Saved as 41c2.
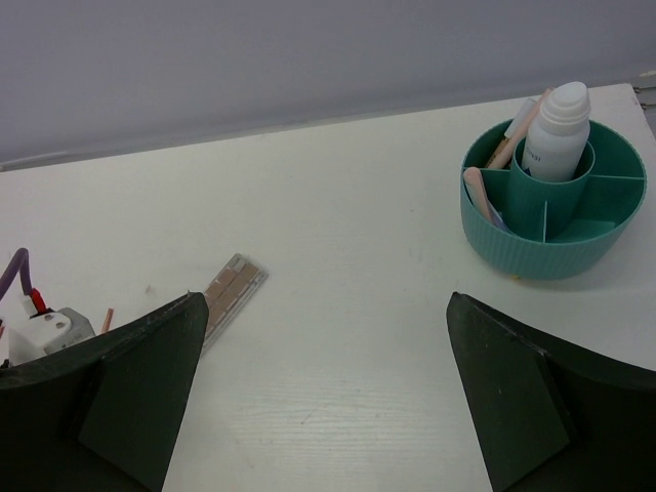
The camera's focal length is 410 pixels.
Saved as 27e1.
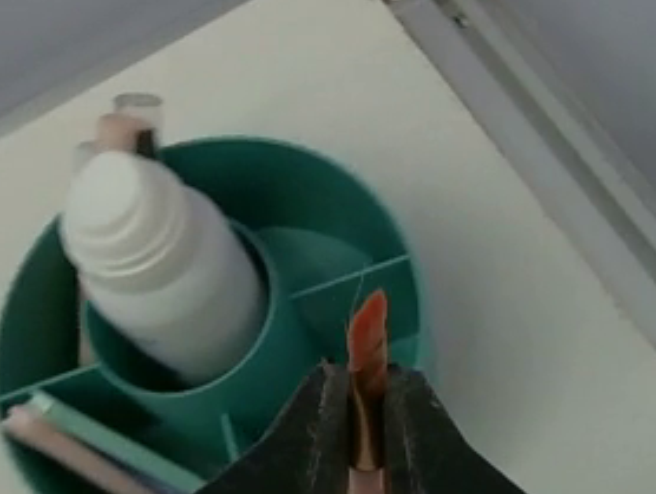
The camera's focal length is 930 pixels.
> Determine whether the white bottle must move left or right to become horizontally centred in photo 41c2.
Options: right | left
left
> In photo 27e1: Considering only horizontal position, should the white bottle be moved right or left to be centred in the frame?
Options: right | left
right
